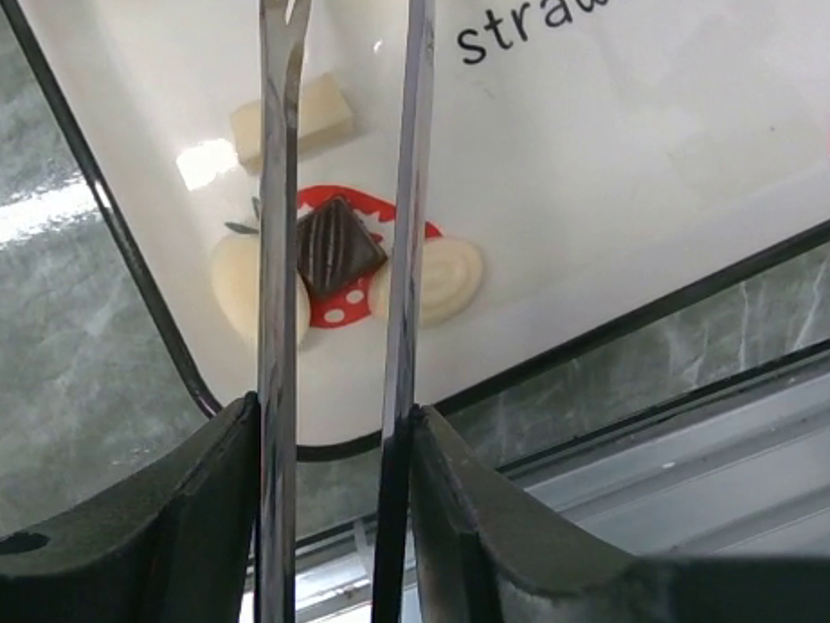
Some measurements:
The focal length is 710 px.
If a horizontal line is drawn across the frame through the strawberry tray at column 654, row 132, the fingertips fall below it.
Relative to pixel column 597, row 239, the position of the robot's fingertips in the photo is lower.
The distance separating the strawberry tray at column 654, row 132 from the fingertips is 16 centimetres.
